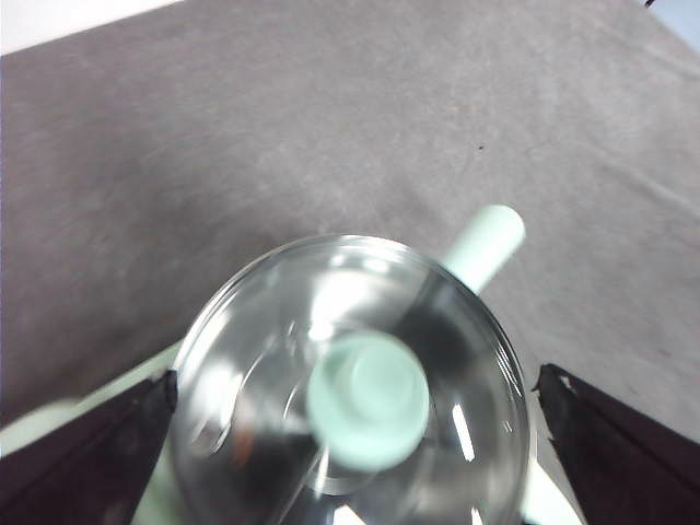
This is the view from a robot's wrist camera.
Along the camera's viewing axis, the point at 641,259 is 0.468 meters out.
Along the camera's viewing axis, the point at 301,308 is 0.231 meters out.
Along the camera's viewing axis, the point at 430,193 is 0.454 meters out.
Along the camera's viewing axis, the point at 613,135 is 0.533 meters out.
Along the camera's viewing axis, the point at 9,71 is 0.418 meters out.
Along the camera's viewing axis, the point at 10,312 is 0.338 meters out.
